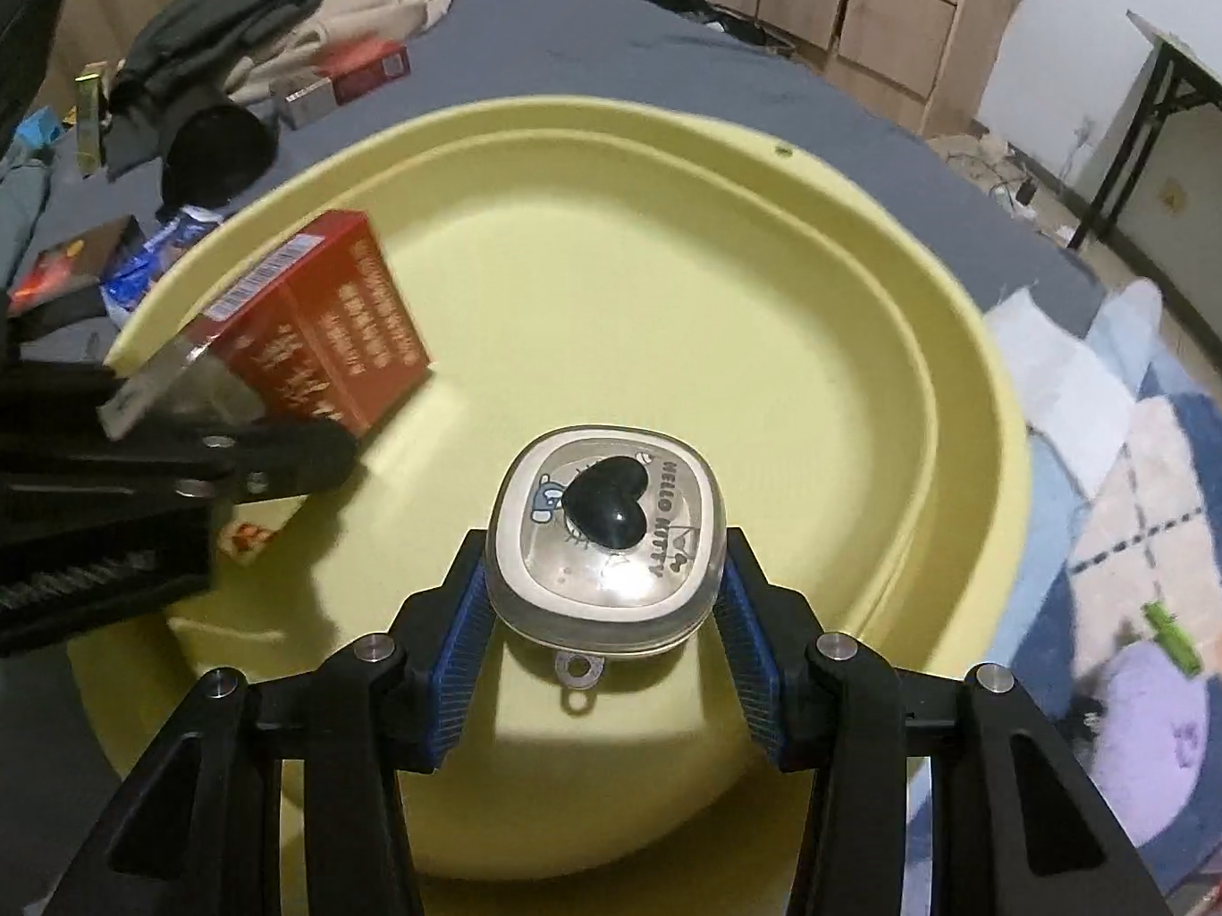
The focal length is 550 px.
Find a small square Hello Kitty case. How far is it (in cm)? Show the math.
Position in the image: (606, 542)
Edge pixels: (485, 557), (724, 557)
Size in the image = 724 - 485 = 239 px
Real size ≈ 4.4 cm
Depth = focal length · real size / size in the image = 550 · 4.4 / 239 = 10.1 cm
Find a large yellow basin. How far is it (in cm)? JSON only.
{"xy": [910, 363], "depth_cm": 13.9}
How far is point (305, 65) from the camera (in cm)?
29.1
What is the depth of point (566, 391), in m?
0.17
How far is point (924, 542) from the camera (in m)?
0.11
